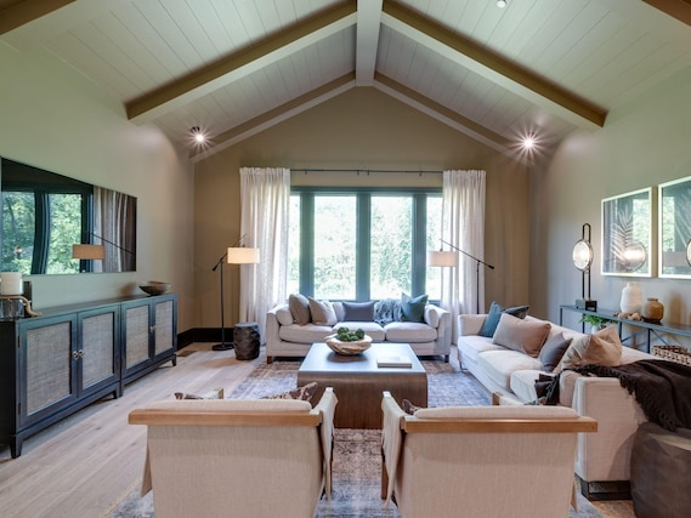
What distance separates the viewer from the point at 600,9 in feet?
9.75

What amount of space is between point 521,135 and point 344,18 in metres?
3.04

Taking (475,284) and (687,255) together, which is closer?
(687,255)

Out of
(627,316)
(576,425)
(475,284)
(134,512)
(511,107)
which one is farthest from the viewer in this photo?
(475,284)

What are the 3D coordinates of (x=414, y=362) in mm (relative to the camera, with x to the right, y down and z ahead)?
(599, 885, 3164)

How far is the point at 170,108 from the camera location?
14.2ft

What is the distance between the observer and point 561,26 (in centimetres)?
328

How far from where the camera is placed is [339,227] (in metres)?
5.91

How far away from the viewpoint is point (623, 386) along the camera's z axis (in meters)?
1.96

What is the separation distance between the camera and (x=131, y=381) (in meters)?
3.73

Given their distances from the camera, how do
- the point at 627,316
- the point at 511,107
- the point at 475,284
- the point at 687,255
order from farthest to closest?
the point at 475,284 > the point at 511,107 > the point at 627,316 > the point at 687,255

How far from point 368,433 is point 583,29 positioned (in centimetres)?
390

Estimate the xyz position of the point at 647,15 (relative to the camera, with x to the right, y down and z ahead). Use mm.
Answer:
(2271, -1830, 2697)

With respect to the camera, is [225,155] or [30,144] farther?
[225,155]

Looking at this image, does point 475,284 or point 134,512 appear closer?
point 134,512

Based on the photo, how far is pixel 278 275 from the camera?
572 cm

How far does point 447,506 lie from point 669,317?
3.09 m

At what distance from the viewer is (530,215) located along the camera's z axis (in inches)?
230

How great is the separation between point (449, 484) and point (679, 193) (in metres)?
3.31

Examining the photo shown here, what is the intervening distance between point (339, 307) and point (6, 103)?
393 centimetres

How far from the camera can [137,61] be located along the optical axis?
371 cm

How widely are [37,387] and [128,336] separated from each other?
3.42 feet

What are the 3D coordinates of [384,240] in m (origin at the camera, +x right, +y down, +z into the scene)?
(0.63, -0.29, 5.89)
